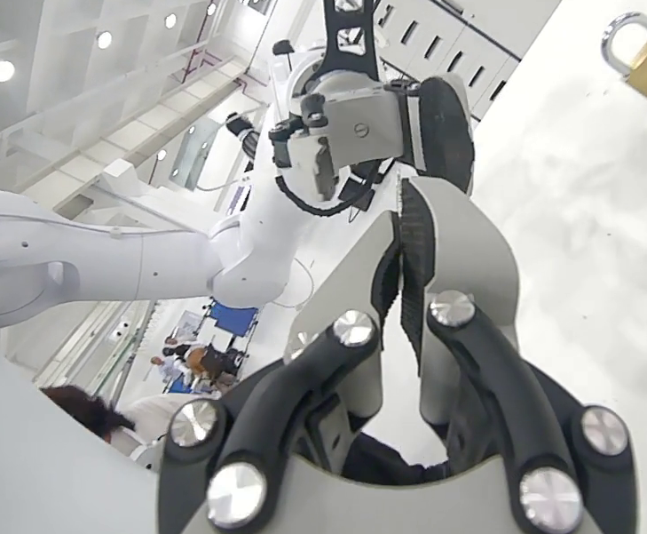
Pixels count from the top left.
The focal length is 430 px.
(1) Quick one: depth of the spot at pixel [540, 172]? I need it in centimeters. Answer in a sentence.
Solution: The spot at pixel [540, 172] has a depth from the camera of 36.4cm.
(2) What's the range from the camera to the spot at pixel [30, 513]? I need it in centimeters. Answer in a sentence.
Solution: The camera sees the spot at pixel [30, 513] at a depth of 31.6cm.
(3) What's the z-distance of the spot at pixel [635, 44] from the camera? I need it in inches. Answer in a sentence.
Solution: From the lens, the spot at pixel [635, 44] is about 11.6in away.
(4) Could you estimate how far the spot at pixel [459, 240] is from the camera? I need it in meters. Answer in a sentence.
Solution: The camera is separated from the spot at pixel [459, 240] by 0.095m.
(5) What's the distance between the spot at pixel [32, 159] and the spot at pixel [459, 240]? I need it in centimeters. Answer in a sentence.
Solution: Measured point to point, the spot at pixel [32, 159] and the spot at pixel [459, 240] are 532.6cm apart.
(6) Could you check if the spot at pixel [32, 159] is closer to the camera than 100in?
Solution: No
